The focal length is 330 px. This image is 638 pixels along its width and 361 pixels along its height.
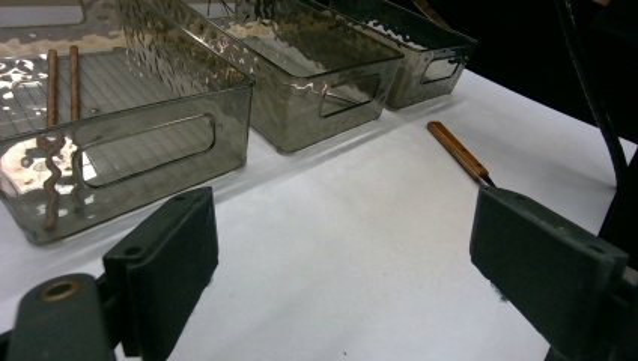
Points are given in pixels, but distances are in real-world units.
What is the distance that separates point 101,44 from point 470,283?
0.45 m

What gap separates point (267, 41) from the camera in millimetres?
494

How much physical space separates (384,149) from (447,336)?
191mm

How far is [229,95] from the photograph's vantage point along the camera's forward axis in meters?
0.22

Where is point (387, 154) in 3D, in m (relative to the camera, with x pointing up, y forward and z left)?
(0.027, 0.334, -0.070)

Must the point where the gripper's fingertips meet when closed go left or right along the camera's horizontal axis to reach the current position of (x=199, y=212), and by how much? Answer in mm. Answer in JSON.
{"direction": "left", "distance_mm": 41}

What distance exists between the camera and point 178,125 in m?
0.20

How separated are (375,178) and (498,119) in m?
0.27

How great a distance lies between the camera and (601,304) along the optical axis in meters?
0.06

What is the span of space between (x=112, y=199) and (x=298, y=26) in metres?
0.36

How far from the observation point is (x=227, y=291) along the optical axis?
0.629ft

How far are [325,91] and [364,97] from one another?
0.07m

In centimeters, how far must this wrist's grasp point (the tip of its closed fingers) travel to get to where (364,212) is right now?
15.4

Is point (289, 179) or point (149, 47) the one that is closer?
point (289, 179)

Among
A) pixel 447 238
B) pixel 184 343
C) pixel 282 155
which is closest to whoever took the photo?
pixel 184 343

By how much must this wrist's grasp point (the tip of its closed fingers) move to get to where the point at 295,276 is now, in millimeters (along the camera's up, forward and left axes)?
(-53, 95, 24)

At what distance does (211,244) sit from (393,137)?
0.977 feet

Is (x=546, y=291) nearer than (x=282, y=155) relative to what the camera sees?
Yes

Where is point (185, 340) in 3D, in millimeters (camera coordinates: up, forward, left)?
(-82, 167, 69)

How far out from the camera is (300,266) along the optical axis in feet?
0.70

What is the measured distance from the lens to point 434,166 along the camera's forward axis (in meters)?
0.33

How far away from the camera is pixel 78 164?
0.576 feet

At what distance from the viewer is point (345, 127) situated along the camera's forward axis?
33.7 cm

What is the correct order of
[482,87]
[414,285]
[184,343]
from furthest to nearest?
[482,87] → [414,285] → [184,343]

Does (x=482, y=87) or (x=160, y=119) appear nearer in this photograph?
(x=160, y=119)

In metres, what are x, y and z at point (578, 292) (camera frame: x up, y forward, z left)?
(-0.023, 0.066, -0.053)

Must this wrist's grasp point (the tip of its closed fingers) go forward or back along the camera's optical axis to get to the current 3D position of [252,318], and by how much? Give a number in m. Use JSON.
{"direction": "forward", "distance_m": 0.069}
